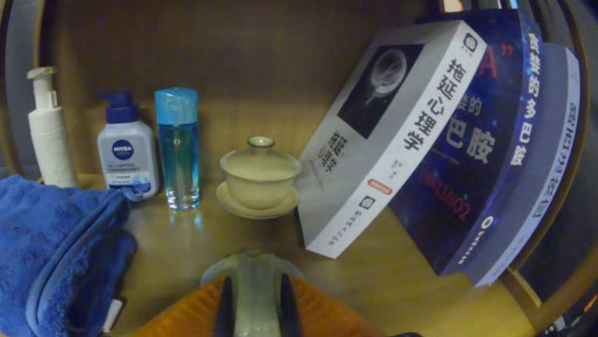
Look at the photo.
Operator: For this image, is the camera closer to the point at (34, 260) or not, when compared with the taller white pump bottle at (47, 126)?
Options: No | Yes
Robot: Yes
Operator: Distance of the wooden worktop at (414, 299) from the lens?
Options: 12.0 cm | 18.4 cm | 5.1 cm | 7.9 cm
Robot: 18.4 cm
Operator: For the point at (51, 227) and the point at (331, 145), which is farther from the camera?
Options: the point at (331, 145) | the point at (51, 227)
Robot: the point at (331, 145)
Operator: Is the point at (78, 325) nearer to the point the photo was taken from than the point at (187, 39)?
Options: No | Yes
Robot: Yes
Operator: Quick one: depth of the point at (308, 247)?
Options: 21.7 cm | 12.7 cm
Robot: 21.7 cm
